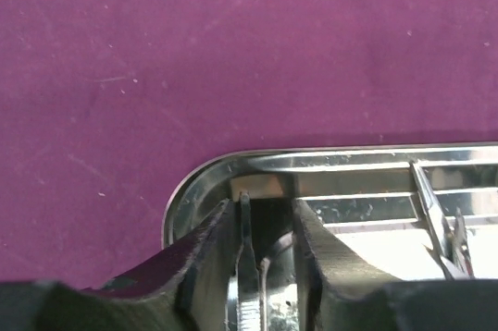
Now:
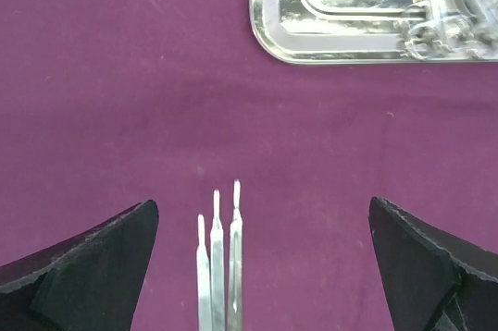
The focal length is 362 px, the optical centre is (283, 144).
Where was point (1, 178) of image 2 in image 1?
out of view
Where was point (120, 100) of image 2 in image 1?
out of view
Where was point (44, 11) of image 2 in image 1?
out of view
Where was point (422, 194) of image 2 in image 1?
out of view
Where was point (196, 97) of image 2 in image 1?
out of view
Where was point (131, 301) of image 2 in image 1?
on the gripper
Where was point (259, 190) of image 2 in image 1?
out of view
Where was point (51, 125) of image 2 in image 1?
out of view
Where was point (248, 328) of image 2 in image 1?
out of view
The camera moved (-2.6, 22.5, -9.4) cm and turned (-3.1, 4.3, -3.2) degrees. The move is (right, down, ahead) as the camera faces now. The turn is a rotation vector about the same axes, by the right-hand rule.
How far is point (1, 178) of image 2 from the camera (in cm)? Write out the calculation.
In image 1: out of view, so can't triangulate
Depth by eye ~ 24.4 cm
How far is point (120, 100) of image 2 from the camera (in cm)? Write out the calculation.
In image 1: out of view, so can't triangulate
Depth by eye ~ 25.0 cm
